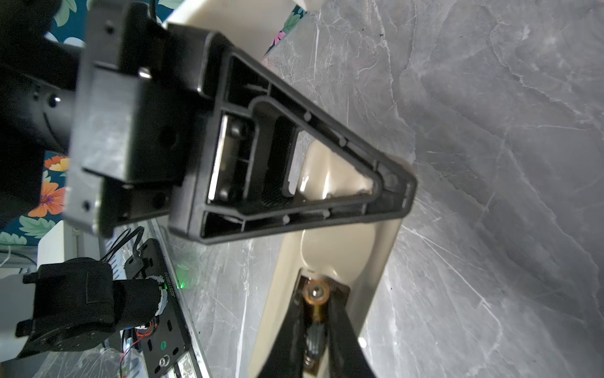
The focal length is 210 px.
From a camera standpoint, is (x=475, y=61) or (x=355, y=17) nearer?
(x=475, y=61)

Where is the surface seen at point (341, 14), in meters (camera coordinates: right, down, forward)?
(0.050, -0.322, 0.434)

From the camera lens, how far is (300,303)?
83mm

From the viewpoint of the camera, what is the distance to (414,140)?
0.303 meters

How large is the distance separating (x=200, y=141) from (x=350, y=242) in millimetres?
67

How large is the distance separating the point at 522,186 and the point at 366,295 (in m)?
0.266

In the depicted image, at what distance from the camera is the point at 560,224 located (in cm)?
22.4

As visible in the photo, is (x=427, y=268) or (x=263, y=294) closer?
(x=427, y=268)

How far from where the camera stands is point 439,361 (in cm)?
22.0

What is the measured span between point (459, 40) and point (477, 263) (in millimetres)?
311

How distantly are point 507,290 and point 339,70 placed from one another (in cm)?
37.5

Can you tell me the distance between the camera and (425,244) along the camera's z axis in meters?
0.257

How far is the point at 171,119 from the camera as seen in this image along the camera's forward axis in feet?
0.210

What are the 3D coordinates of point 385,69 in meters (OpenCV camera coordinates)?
(0.116, -0.178, 0.356)

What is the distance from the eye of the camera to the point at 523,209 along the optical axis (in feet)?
0.780

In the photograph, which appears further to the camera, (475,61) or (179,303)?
(179,303)

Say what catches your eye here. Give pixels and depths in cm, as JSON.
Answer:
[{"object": "battery", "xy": [315, 307], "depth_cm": 8.4}, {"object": "remote control", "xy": [343, 252], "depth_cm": 9.0}]

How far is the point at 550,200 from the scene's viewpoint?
0.763 ft
